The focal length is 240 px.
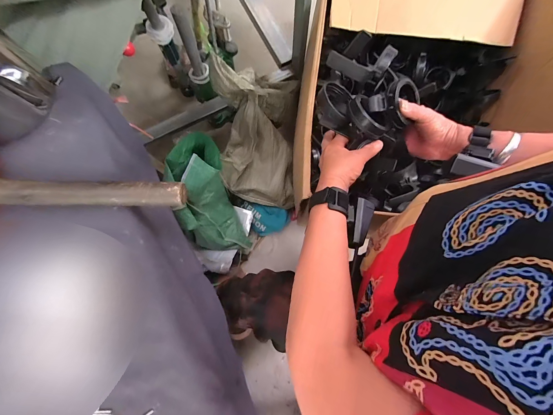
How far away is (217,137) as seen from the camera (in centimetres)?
79.6

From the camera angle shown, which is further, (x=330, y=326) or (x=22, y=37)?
(x=22, y=37)

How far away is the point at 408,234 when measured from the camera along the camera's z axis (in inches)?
9.50

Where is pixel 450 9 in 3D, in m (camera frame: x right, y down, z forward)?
(0.500, -0.570, 0.691)

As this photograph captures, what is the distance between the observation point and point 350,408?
6.59 inches

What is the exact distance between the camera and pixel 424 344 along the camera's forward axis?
156 millimetres

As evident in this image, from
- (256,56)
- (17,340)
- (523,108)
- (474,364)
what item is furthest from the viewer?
(256,56)

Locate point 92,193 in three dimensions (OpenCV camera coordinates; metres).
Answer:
(-0.207, -0.016, 0.270)

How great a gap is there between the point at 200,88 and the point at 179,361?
65.2 centimetres

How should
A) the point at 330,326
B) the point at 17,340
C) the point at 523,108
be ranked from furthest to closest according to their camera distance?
the point at 523,108 > the point at 17,340 > the point at 330,326

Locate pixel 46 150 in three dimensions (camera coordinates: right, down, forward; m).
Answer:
(-0.279, -0.070, 0.291)

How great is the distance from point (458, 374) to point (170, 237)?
13.97 inches

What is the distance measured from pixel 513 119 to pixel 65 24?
98.9 centimetres

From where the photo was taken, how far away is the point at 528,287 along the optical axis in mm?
135

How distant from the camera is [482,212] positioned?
18.7 centimetres

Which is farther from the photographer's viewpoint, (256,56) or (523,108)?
(256,56)

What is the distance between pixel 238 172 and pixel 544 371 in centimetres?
58.2

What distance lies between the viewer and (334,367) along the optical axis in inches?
7.77

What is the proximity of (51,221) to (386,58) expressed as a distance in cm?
54.0

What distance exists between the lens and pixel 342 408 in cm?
17.0

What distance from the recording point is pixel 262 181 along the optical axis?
2.144 ft

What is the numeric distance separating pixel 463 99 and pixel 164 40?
82.5cm
